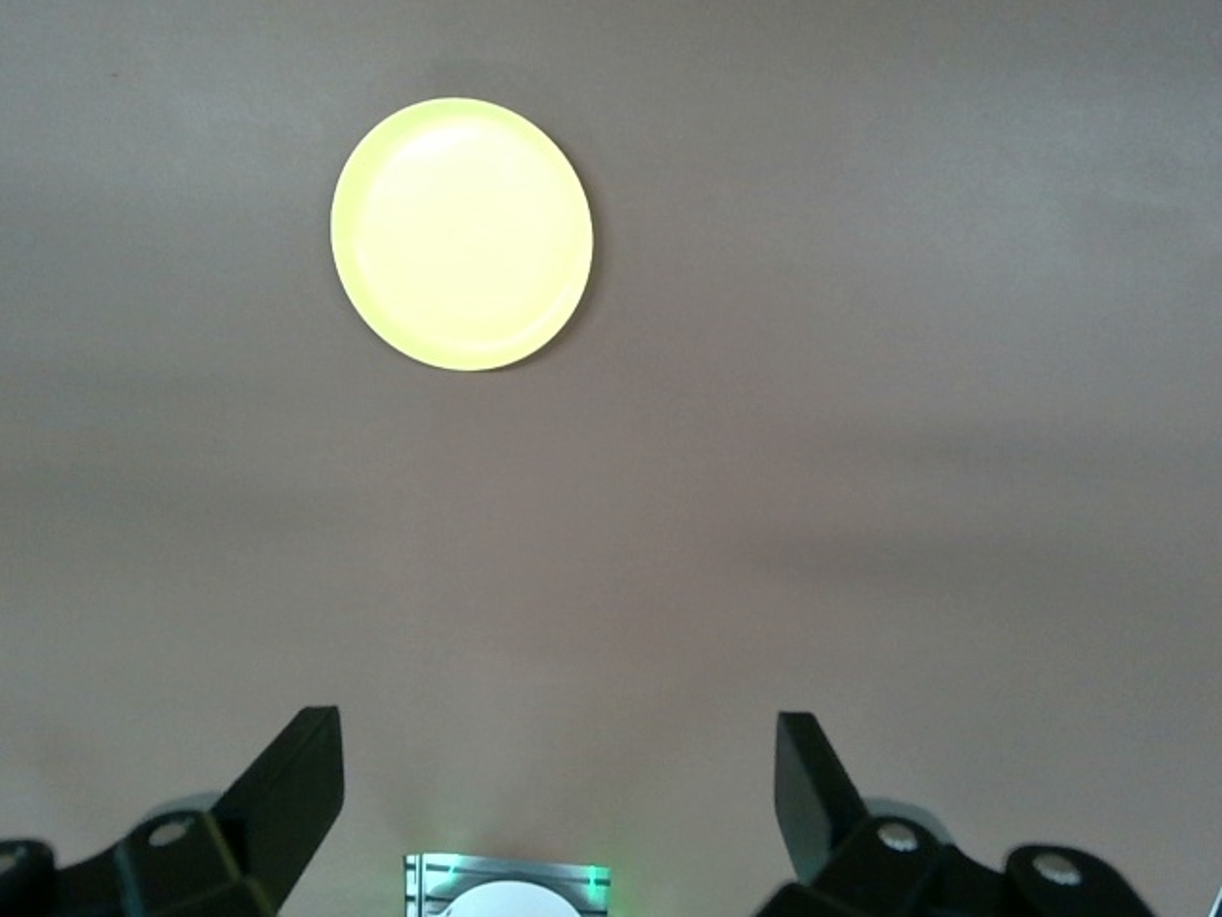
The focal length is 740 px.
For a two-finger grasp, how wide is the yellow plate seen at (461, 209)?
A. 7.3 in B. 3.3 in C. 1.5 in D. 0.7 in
A.
